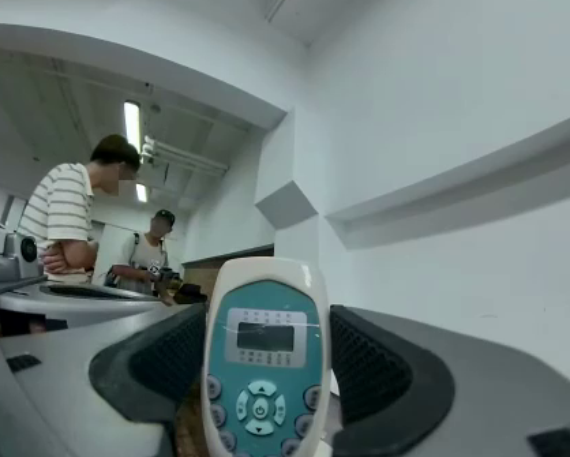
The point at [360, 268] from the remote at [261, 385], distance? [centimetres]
94.4 cm
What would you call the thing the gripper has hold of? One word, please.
Remote
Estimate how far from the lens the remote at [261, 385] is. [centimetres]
7.6 cm
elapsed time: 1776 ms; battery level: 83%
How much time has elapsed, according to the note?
The elapsed time is 1776 ms.
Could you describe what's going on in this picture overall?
The view looks up from a low angle into a white-walled indoor room with fluorescent lights on the ceiling. A white and teal handheld device with a small screen and buttons is in the foreground, between two dark textured pads. On the left, one person in a striped shirt leans over while another in a cap stands further back.
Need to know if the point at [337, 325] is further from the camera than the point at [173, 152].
no
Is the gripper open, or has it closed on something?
Closed on an object
